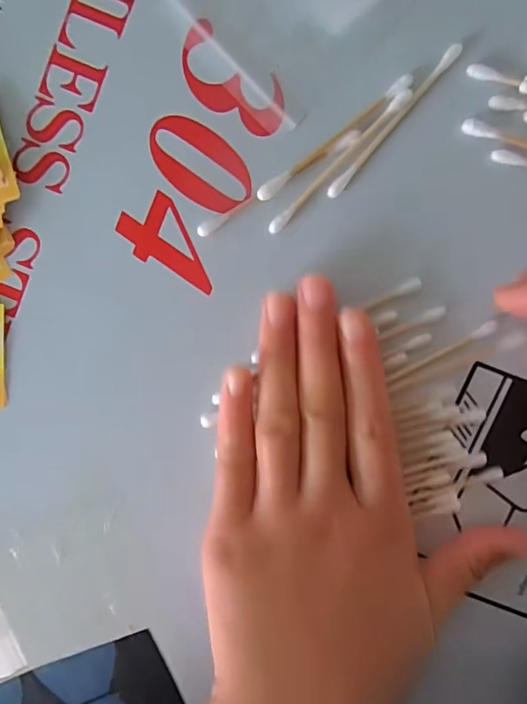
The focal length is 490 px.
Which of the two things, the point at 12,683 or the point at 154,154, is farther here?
the point at 12,683

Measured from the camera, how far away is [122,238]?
7.70 inches

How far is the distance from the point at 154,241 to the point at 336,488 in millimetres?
118

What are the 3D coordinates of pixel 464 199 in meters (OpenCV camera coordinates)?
(0.078, -0.059, 0.189)

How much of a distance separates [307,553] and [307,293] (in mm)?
92

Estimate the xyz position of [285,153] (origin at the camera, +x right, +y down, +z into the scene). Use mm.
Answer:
(9, -77, 190)

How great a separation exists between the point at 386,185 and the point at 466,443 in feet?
0.352

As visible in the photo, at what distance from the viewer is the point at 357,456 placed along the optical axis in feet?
0.598

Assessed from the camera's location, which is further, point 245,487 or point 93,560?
point 93,560

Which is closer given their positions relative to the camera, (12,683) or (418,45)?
(418,45)

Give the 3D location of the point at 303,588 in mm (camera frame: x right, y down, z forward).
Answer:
(14, 80, 167)

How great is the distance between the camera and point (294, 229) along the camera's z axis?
0.629ft

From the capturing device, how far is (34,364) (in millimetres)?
202

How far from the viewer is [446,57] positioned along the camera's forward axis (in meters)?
0.182

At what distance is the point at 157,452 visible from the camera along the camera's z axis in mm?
203

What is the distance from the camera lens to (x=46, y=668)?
21.4 centimetres

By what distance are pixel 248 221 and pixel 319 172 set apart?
32 millimetres

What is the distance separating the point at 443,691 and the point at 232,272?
0.219 meters

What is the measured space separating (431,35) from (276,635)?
219 mm

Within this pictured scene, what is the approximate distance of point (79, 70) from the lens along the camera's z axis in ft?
0.622

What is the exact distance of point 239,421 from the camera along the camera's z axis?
18.5 centimetres
